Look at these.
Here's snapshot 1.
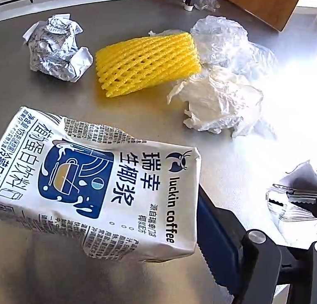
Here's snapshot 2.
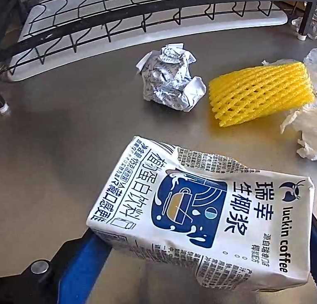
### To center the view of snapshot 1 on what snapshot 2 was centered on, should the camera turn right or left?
left

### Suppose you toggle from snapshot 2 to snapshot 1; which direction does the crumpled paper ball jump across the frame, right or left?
left

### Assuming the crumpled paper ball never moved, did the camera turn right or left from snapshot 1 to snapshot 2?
left

